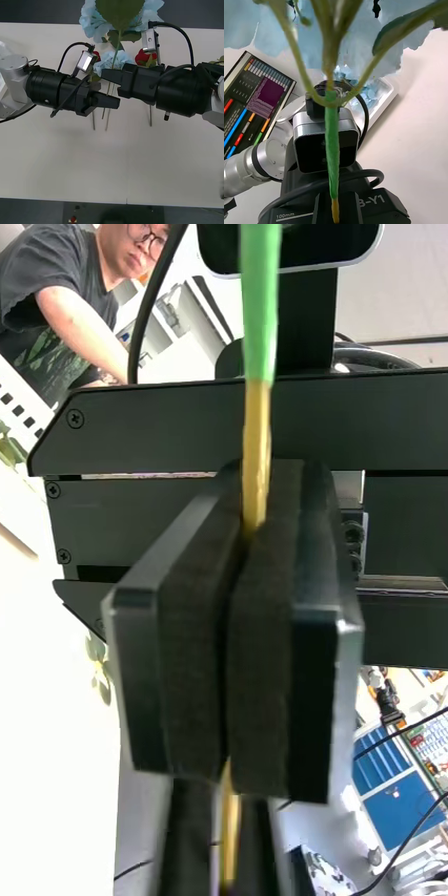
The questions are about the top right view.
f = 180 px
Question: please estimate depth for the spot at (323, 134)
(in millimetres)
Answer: It's 116 millimetres away.

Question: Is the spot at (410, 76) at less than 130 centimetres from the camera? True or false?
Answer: True.

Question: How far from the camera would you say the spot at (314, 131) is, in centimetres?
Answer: Approximately 11.6 centimetres.

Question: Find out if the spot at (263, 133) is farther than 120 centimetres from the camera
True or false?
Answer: True.

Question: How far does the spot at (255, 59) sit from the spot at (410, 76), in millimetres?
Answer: About 1829 millimetres, straight-line.

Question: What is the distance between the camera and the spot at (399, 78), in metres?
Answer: The camera is 0.610 metres from the spot at (399, 78).

